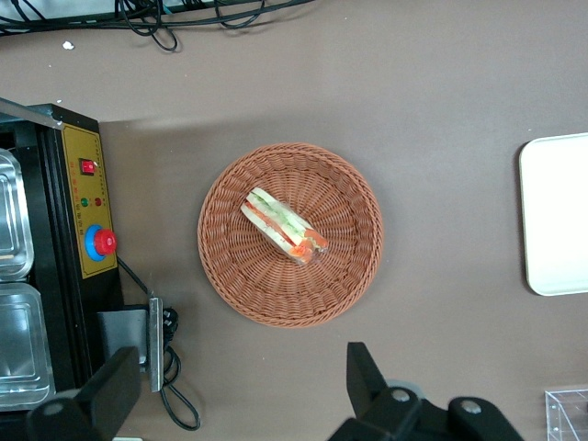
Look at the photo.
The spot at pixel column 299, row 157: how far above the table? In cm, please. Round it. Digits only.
4
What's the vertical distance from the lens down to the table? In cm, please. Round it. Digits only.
62
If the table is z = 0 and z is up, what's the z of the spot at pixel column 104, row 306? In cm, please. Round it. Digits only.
6
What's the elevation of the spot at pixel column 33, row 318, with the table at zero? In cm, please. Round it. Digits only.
12
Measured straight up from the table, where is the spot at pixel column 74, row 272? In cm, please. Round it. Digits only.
13
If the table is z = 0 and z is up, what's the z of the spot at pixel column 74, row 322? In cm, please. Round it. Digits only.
13
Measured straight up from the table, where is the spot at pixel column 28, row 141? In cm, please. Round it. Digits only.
14
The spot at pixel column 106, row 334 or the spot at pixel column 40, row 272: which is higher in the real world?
spot at pixel column 40, row 272
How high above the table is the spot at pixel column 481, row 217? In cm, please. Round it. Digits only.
0
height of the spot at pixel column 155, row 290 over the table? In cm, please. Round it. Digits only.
0
